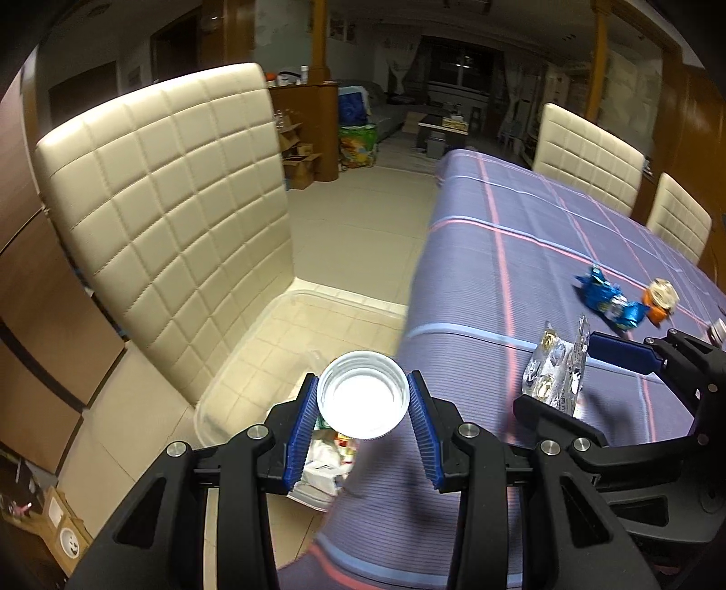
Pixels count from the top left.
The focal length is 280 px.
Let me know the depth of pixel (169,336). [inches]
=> 13.0 in
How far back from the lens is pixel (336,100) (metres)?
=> 1.759 m
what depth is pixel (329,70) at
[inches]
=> 62.9 in
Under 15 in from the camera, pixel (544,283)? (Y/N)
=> Y
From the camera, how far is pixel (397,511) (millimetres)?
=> 110 mm
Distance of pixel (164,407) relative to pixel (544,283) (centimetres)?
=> 121.5 cm
